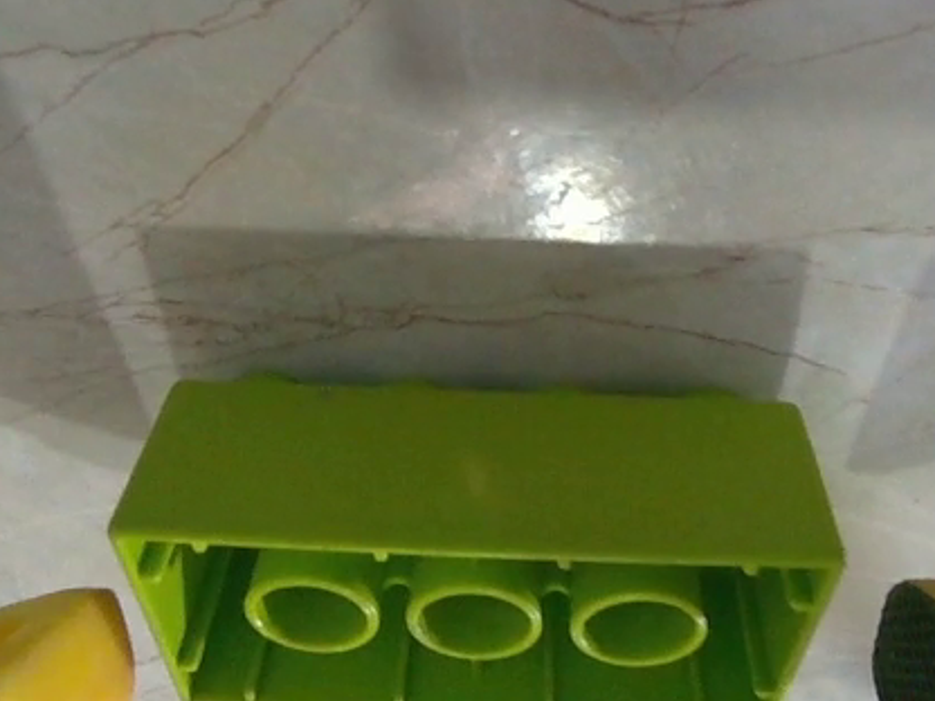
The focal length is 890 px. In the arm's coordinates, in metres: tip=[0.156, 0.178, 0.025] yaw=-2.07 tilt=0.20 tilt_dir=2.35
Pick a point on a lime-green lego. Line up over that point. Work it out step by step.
Lime-green lego: pixel (414, 549)
Going straight down, the gripper lands at: (504, 632)
Gap right in the image: about -0.007 m
Gap up in the image: about 0.022 m
Image right, in the arm's axes = (cos(yaw), sin(yaw)) = (cos(-2.07), sin(-2.07)) = (-0.479, -0.878)
Image up, in the arm's axes = (-sin(yaw), cos(yaw)) = (0.878, -0.479)
Move = gap right * image right + gap up * image up = -0.007 * (-0.479, -0.878) + 0.022 * (0.878, -0.479) = (0.023, -0.004) m
Goal = tip + move = (0.156, 0.178) + (0.023, -0.004) = (0.179, 0.174) m
Length of the move = sqrt(0.023^2 + (-0.004)^2) = 0.023 m
Already lined up (within 0.02 m)? 0.023 >= 0.02, so no
